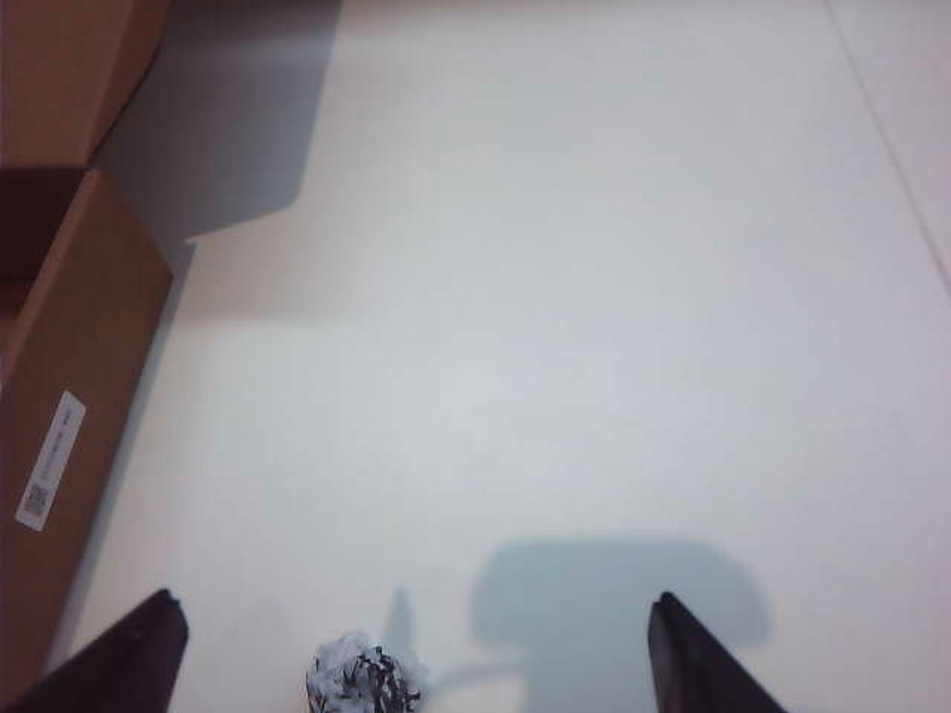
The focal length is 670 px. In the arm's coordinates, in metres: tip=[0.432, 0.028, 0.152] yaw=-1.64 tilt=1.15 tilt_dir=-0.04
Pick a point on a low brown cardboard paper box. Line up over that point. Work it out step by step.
Low brown cardboard paper box: pixel (83, 275)
Spot straight below the gripper: below the picture
Gap right in the picture ~ -0.131 m
Gap up in the picture ~ 0.122 m
Picture right, in the arm's axes = (cos(yaw), sin(yaw)) = (cos(-1.64), sin(-1.64)) = (-0.069, -0.998)
Picture up, in the arm's axes = (-sin(yaw), cos(yaw)) = (0.998, -0.069)
Move = gap right * picture right + gap up * picture up = -0.131 * (-0.069, -0.998) + 0.122 * (0.998, -0.069) = (0.131, 0.122) m
Goal = tip + move = (0.432, 0.028) + (0.131, 0.122) = (0.563, 0.150) m
Length of the move = sqrt(0.131**2 + 0.122**2) = 0.179 m
Lined up already (within 0.02 m)? 0.179 >= 0.02, so no
